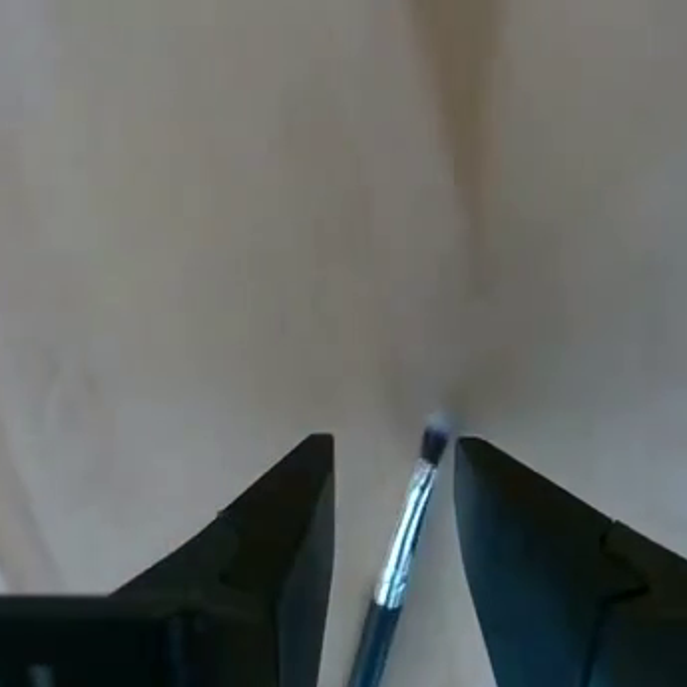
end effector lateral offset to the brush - 0.007 m right.
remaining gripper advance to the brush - 0.018 m.
